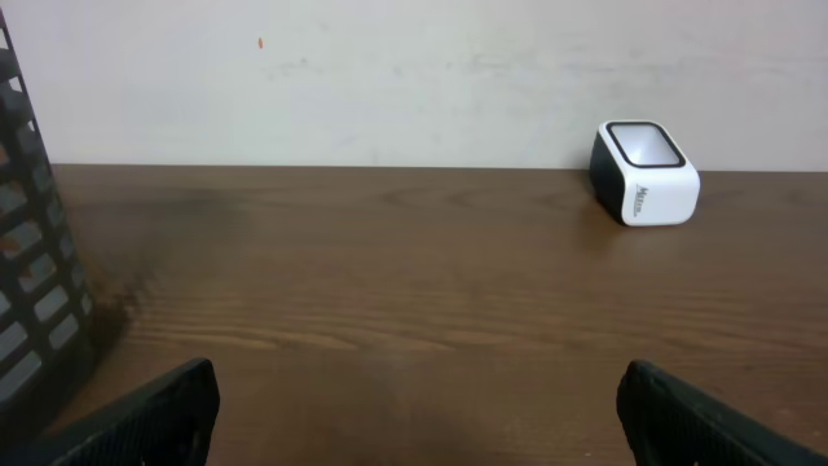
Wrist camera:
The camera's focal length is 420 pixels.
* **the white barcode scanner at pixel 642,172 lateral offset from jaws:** 243mm to the right.
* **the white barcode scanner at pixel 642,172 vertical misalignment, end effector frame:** 67mm down.
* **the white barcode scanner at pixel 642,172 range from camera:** 451mm.
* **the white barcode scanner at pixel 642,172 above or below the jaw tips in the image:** Above.
